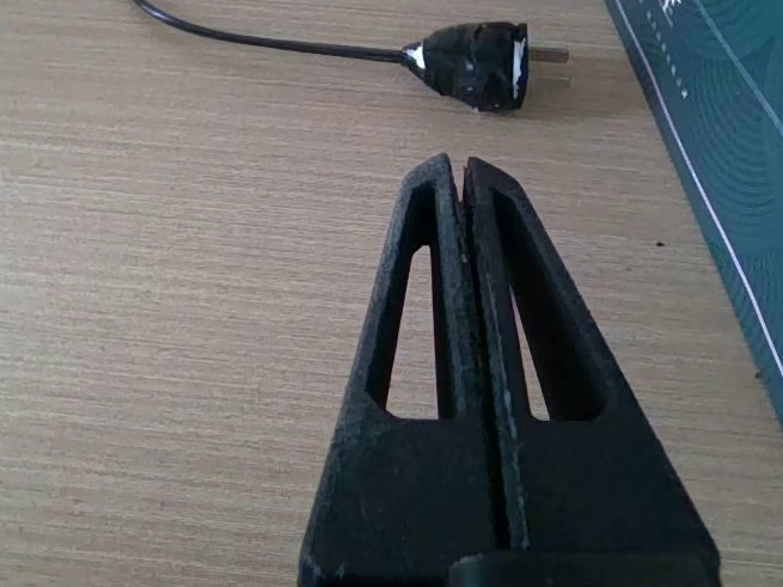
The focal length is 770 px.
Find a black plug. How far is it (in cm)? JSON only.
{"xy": [468, 59], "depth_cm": 25.8}
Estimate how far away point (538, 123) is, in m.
0.269
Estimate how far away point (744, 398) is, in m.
0.217
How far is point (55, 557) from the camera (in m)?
0.195
